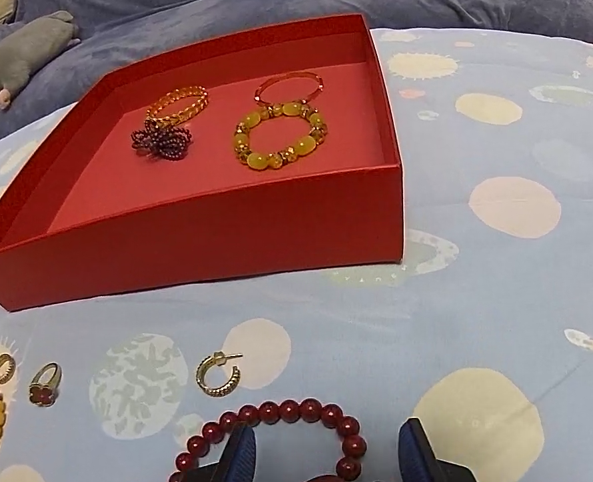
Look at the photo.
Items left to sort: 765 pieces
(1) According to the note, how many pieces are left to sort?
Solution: 765 pieces
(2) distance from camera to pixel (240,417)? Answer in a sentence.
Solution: The camera is 13.6 cm from pixel (240,417).
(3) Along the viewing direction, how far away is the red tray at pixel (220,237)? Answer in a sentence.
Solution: Its depth is about 16.9 cm.
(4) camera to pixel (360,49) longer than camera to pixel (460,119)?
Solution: Yes
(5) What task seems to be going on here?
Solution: Sorting jewelry into a box
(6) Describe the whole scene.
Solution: An open red box holding several bracelets and a dark beaded piece sits on a light blue sheet patterned with pale circles and planets. In front of it lie a ring, hoop earrings and a dark red beaded bracelet near two dark gripper fingers. A gray plush item rests on blue-gray fabric in the background.
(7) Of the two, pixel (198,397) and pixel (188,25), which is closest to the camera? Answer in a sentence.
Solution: Pretty sure it's pixel (198,397).
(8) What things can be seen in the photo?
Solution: Open box, bracelets, ring, hoop earrings, patterned sheet, gray plush, gripper fingers
